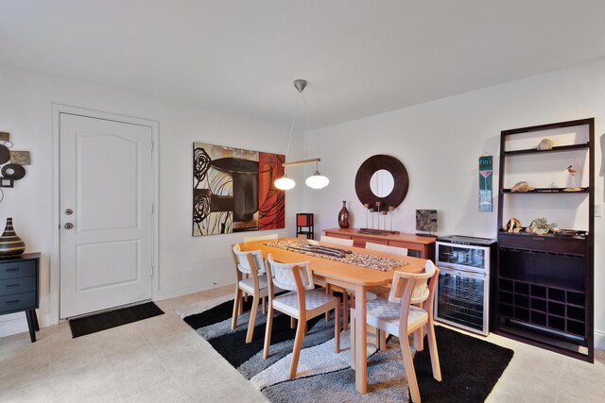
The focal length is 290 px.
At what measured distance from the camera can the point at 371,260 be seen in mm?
2369

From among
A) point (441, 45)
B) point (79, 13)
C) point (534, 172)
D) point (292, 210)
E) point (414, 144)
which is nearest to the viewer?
point (79, 13)

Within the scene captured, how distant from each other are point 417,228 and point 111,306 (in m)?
3.65

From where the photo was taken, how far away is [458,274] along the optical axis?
284 centimetres

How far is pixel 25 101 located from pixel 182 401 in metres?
2.99

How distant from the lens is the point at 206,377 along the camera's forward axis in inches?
80.0

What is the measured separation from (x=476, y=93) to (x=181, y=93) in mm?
3276

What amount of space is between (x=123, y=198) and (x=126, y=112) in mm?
964

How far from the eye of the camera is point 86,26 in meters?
2.02

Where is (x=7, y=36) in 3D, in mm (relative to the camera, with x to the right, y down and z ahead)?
(-2173, -1217, 2131)

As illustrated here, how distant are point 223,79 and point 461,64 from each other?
2.23m

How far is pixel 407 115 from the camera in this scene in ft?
12.2

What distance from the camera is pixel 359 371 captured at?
1.84 m

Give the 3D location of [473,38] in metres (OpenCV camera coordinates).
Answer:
(1.26, -1.21, 2.13)

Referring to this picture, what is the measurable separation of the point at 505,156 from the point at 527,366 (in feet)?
6.11

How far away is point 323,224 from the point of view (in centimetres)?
481

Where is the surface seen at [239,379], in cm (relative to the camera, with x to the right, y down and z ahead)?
(-44, 124, 201)

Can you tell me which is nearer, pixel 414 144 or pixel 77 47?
pixel 77 47

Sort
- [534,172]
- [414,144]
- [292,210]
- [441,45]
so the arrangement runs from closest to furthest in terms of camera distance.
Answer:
[441,45], [534,172], [414,144], [292,210]

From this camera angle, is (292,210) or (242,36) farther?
(292,210)

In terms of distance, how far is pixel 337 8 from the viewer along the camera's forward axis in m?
1.81

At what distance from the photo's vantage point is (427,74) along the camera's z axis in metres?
2.75

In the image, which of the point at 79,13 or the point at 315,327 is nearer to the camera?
the point at 79,13
